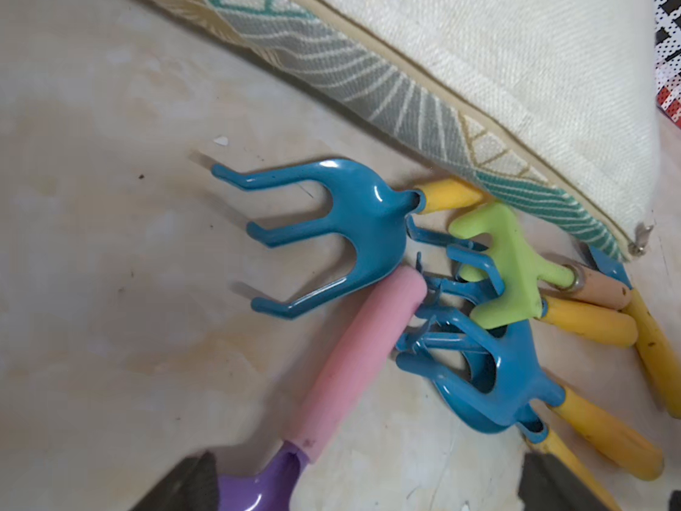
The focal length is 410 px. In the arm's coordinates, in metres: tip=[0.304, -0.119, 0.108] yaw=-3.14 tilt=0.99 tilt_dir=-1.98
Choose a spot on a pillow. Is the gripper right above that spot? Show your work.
Pillow: pixel (456, 5)
Spot straight below the gripper: (243, 458)
Offset right in the image ~ 0.020 m
Offset up in the image ~ 0.132 m
Image right, in the arm's axes = (cos(yaw), sin(yaw)) = (cos(-3.14), sin(-3.14)) = (-1.000, -0.002)
Image up, in the arm's axes = (-sin(yaw), cos(yaw)) = (0.002, -1.000)
Move = offset right * image right + offset up * image up = 0.020 * (-1.000, -0.002) + 0.132 * (0.002, -1.000) = (-0.020, -0.132) m
Target = tip + move = (0.304, -0.119) + (-0.020, -0.132) = (0.284, -0.251) m
Distance to move = sqrt((-0.020)**2 + (-0.132)**2) = 0.134 m
Lined up (within 0.02 m)? 0.134 >= 0.02, so no
